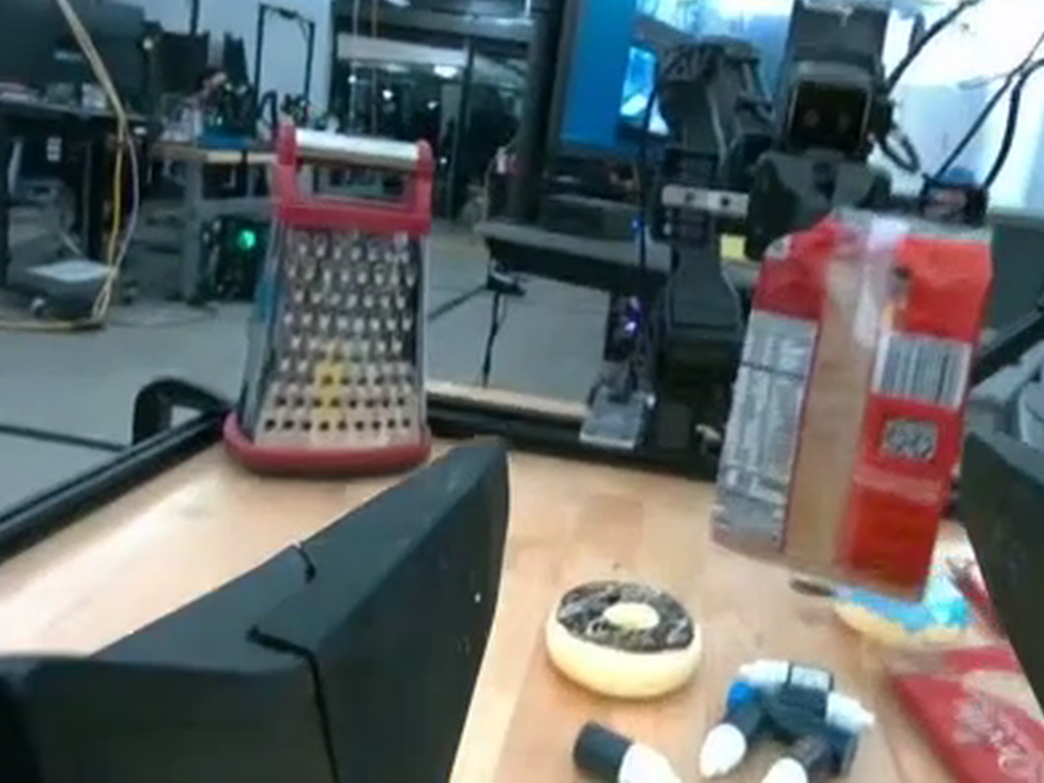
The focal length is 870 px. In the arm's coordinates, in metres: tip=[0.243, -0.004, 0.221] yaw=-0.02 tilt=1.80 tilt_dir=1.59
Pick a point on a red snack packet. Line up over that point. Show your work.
Red snack packet: pixel (864, 400)
Going straight down, the gripper lands: below the picture
Gap right in the picture ~ 0.090 m
Gap up in the picture ~ 0.272 m
Picture right, in the arm's axes = (cos(yaw), sin(yaw)) = (cos(-0.02), sin(-0.02)) = (1.000, -0.020)
Picture up, in the arm's axes = (-sin(yaw), cos(yaw)) = (0.020, 1.000)
Move = gap right * picture right + gap up * picture up = 0.090 * (1.000, -0.020) + 0.272 * (0.020, 1.000) = (0.095, 0.270) m
New position = tip + move = (0.243, -0.004) + (0.095, 0.270) = (0.338, 0.266) m
Distance to move = sqrt(0.095**2 + 0.270**2) = 0.286 m
Lined up already (within 0.02 m)? 0.286 >= 0.02, so no
